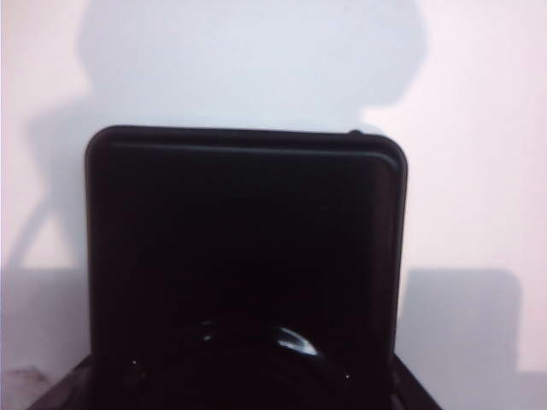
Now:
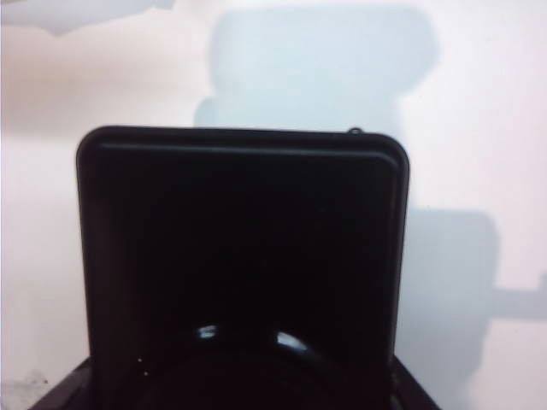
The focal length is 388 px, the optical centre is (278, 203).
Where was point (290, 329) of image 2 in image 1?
moved
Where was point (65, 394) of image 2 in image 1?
on the gripper
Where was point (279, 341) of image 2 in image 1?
moved
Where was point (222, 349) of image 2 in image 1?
moved
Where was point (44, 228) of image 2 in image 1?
out of view
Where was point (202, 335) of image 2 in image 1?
moved
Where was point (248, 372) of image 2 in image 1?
moved
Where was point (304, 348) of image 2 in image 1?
moved
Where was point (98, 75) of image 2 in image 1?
out of view
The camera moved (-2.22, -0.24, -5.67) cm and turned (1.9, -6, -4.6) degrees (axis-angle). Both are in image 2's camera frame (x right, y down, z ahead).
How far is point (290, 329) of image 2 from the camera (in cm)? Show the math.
In image 1: it moved, so can't triangulate
Depth by eye ≈ 8.1 cm
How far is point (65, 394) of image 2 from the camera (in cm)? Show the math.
In image 1: it moves with the camera, so can't triangulate
Depth by eye ≈ 7.8 cm
